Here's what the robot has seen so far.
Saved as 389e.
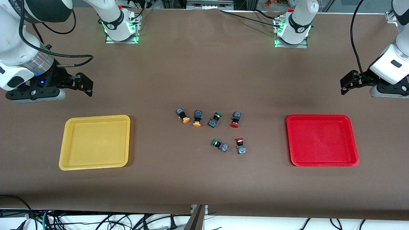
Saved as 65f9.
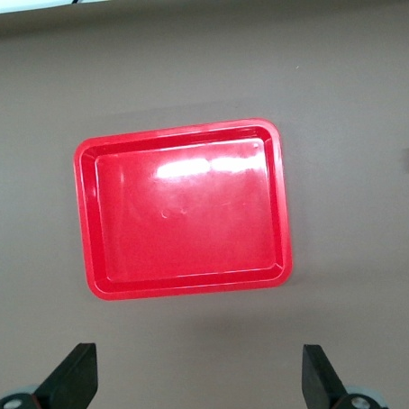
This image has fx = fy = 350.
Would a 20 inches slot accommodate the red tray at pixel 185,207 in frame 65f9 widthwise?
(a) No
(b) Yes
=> b
